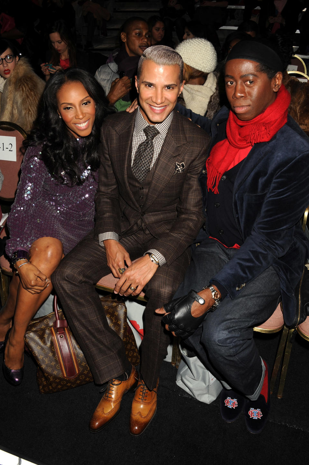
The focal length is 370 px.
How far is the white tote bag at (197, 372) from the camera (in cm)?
225.6
